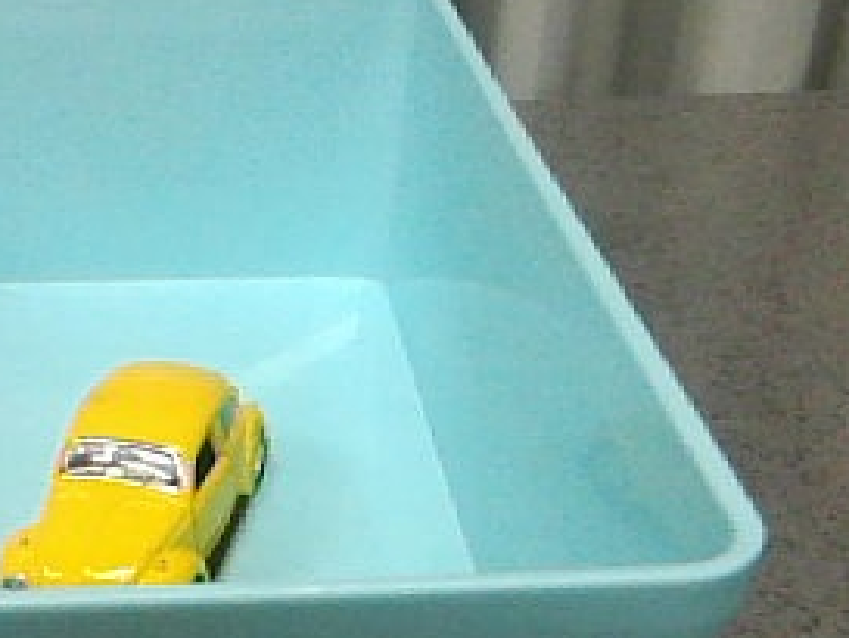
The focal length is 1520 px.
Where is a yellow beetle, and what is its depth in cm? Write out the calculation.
Location: (160, 468)
Endpoints: (60, 454), (222, 540)
Apparent size = sqrt((222 - 60)^2 + (540 - 454)^2) = 183 px
Real size ≈ 4.4 cm
Depth = focal length * real size / apparent size = 1520 * 4.4 / 183 = 36.5 cm
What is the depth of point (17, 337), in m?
0.484
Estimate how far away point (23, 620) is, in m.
0.208
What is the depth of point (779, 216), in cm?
57.5
